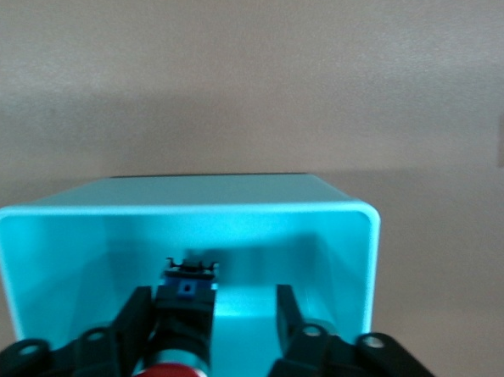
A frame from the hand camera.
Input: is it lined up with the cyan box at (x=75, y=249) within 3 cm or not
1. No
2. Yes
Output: 1. No
